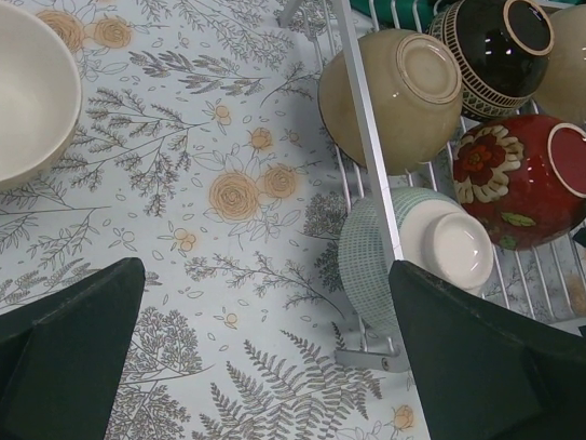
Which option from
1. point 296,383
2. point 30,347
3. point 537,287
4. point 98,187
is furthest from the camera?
point 537,287

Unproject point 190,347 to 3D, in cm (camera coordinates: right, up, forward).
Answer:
(-7.2, -8.9, 29.2)

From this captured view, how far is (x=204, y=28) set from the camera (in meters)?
0.353

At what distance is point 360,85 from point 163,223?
0.548ft

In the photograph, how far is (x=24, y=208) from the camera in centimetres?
27.2

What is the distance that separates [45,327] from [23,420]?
0.017 m

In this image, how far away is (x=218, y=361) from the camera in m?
0.297

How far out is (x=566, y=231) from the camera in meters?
0.333

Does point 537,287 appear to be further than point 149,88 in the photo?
Yes

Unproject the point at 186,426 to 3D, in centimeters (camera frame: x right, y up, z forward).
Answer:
(-7.2, -13.9, 28.0)

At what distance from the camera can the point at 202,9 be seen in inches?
14.02

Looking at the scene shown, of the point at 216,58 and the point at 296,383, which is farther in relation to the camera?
the point at 216,58

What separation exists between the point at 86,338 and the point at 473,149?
1.060 ft

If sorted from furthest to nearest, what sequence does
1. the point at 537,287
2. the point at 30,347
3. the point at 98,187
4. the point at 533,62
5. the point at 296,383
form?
the point at 537,287, the point at 533,62, the point at 296,383, the point at 98,187, the point at 30,347

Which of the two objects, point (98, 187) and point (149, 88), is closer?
point (98, 187)

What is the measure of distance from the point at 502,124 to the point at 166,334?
0.298m

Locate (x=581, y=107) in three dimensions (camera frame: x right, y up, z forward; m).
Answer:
(0.260, 0.102, 0.393)

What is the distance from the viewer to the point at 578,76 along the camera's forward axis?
1.252ft

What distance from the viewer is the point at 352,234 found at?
29.5 centimetres

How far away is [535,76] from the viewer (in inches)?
13.45

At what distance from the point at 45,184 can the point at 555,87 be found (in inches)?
17.09

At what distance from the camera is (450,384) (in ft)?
0.342

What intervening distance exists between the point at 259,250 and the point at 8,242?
0.564 ft
